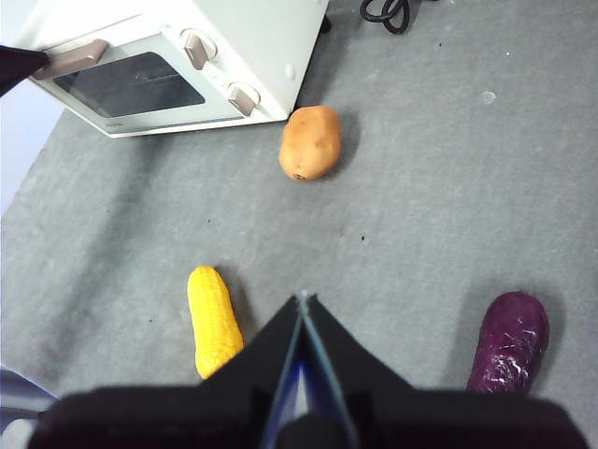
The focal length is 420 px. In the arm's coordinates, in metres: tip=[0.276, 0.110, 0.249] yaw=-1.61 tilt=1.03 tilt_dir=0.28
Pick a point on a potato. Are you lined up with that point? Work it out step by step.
Potato: at (310, 147)
Where the gripper would land if lowered straight down: (449, 417)
Error right in the picture: about -0.083 m
Error up in the picture: about 0.247 m
Picture right, in the arm's axes = (cos(yaw), sin(yaw)) = (cos(-1.61), sin(-1.61)) = (-0.039, -0.999)
Picture up, in the arm's axes = (-sin(yaw), cos(yaw)) = (0.999, -0.039)
Move = error right * picture right + error up * picture up = -0.083 * (-0.039, -0.999) + 0.247 * (0.999, -0.039) = (0.250, 0.073) m
Target = tip + move = (0.276, 0.110) + (0.250, 0.073) = (0.526, 0.183) m
Distance to move = sqrt(0.250^2 + 0.073^2) = 0.260 m
Lined up (within 0.02 m)? 0.260 >= 0.02, so no
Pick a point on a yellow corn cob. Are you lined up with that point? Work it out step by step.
Yellow corn cob: at (219, 340)
Where the gripper would land if lowered straight down: (449, 417)
Error right in the picture: about -0.191 m
Error up in the picture: about 0.071 m
Picture right, in the arm's axes = (cos(yaw), sin(yaw)) = (cos(-1.61), sin(-1.61)) = (-0.039, -0.999)
Picture up, in the arm's axes = (-sin(yaw), cos(yaw)) = (0.999, -0.039)
Move = error right * picture right + error up * picture up = -0.191 * (-0.039, -0.999) + 0.071 * (0.999, -0.039) = (0.078, 0.188) m
Target = tip + move = (0.276, 0.110) + (0.078, 0.188) = (0.354, 0.298) m
Distance to move = sqrt(0.078^2 + 0.188^2) = 0.204 m
Lined up (within 0.02 m)? 0.204 >= 0.02, so no
